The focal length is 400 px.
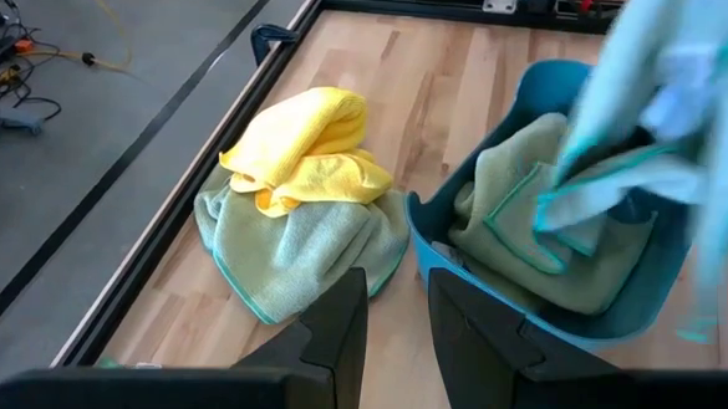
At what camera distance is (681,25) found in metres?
0.215

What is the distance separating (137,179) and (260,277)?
163.4 centimetres

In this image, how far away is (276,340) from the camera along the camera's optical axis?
0.066m

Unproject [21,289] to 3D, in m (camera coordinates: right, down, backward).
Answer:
(-1.272, 0.315, -1.466)

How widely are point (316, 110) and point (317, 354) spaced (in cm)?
34.5

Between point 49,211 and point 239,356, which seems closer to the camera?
point 239,356

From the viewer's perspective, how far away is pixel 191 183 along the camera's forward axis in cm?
48.7

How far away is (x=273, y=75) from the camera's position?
618 mm

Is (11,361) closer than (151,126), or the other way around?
(11,361)

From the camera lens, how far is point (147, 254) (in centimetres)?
43.3

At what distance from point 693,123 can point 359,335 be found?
0.256 metres

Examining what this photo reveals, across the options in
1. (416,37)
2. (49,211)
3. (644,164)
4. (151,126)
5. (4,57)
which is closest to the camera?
(644,164)

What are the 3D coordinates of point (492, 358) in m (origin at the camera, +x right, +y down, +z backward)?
(0.021, 0.025, -0.066)

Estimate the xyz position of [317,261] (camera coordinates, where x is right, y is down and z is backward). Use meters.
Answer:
(-0.044, 0.055, -0.384)

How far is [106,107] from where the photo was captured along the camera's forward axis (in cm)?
207.9

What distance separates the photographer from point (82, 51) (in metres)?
2.401

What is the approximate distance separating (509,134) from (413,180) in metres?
0.119

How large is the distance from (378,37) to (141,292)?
51.9 cm

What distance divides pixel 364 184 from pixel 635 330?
0.245 metres

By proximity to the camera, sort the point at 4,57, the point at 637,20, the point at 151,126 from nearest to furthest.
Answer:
the point at 637,20
the point at 151,126
the point at 4,57

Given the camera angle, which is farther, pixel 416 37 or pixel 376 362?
pixel 416 37

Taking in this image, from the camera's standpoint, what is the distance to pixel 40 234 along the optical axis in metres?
1.615

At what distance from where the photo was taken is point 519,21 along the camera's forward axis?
663mm
